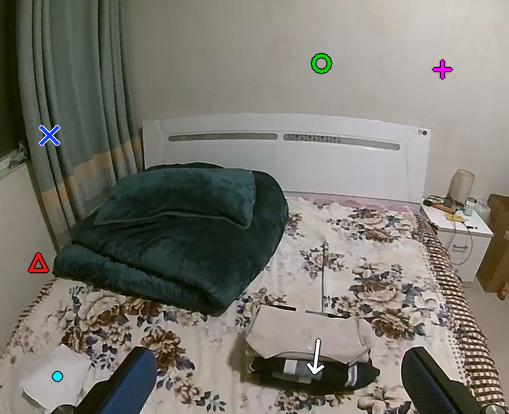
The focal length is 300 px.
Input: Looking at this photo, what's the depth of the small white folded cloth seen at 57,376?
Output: about 2.0 feet
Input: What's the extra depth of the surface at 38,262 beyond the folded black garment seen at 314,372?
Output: about 1.9 feet
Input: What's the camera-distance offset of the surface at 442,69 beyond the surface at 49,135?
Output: about 0.7 feet
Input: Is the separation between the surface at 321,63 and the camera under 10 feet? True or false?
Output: true
